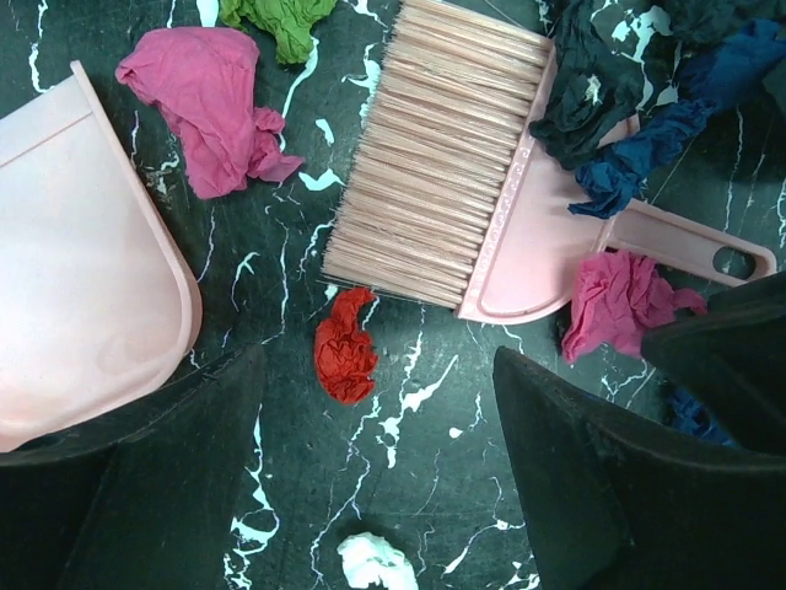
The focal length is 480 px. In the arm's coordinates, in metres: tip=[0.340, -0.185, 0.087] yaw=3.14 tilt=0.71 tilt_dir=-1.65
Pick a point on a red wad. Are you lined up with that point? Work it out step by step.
Red wad: at (346, 346)
Spot straight below the gripper: (369, 313)
Offset right in the image ≈ -0.010 m
Offset up in the image ≈ -0.011 m
Image right, in the arm's axes = (cos(yaw), sin(yaw)) = (cos(3.14), sin(3.14)) = (-1.000, 0.002)
Image up, in the arm's axes = (-sin(yaw), cos(yaw)) = (-0.002, -1.000)
Move = offset right * image right + offset up * image up = -0.010 * (-1.000, 0.002) + (-0.011) * (-0.002, -1.000) = (0.010, 0.011) m
Target = tip + move = (0.340, -0.185) + (0.010, 0.011) = (0.350, -0.174) m
Distance to move = sqrt(0.010^2 + 0.011^2) = 0.015 m
Lined up (within 0.02 m)? 0.015 < 0.02, so yes
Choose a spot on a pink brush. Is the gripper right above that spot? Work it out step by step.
Pink brush: at (455, 184)
Spot straight below the gripper: (369, 313)
Offset right in the image ≈ 0.036 m
Offset up in the image ≈ 0.057 m
Image right, in the arm's axes = (cos(yaw), sin(yaw)) = (cos(3.14), sin(3.14)) = (-1.000, 0.002)
Image up, in the arm's axes = (-sin(yaw), cos(yaw)) = (-0.002, -1.000)
Move = offset right * image right + offset up * image up = 0.036 * (-1.000, 0.002) + 0.057 * (-0.002, -1.000) = (-0.036, -0.057) m
Target = tip + move = (0.340, -0.185) + (-0.036, -0.057) = (0.304, -0.242) m
Distance to move = sqrt((-0.036)^2 + (-0.057)^2) = 0.067 m
Lined up (within 0.02 m)? 0.067 >= 0.02, so no
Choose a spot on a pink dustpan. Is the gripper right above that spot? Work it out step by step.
Pink dustpan: at (74, 272)
Spot straight below the gripper: (369, 313)
Offset right in the image ≈ -0.128 m
Offset up in the image ≈ 0.020 m
Image right, in the arm's axes = (cos(yaw), sin(yaw)) = (cos(3.14), sin(3.14)) = (-1.000, 0.002)
Image up, in the arm's axes = (-sin(yaw), cos(yaw)) = (-0.002, -1.000)
Move = offset right * image right + offset up * image up = -0.128 * (-1.000, 0.002) + 0.020 * (-0.002, -1.000) = (0.128, -0.020) m
Target = tip + move = (0.340, -0.185) + (0.128, -0.020) = (0.468, -0.205) m
Distance to move = sqrt(0.128^2 + (-0.020)^2) = 0.130 m
Lined up (within 0.02 m)? 0.130 >= 0.02, so no
